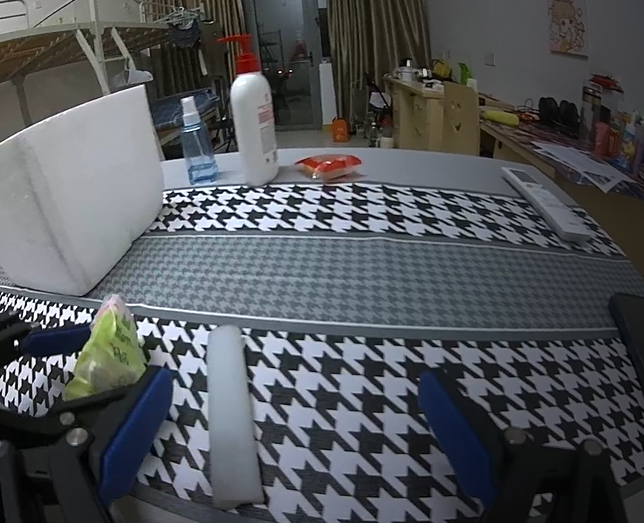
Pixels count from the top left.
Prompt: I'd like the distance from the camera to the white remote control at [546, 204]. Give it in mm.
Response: 310

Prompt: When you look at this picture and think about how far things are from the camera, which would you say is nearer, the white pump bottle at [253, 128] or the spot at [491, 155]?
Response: white pump bottle at [253, 128]

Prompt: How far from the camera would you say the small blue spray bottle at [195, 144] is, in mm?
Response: 397

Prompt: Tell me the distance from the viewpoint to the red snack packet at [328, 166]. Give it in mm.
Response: 385

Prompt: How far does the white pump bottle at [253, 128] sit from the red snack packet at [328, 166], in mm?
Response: 102

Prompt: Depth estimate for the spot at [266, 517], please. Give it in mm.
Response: 106

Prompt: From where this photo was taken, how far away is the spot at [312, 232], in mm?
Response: 298

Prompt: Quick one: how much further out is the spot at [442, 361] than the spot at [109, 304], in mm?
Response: 28

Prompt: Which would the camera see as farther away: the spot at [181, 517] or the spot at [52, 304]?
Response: spot at [52, 304]

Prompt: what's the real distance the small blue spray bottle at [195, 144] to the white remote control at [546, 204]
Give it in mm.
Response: 461

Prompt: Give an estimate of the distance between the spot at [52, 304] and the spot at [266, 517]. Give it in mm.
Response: 274

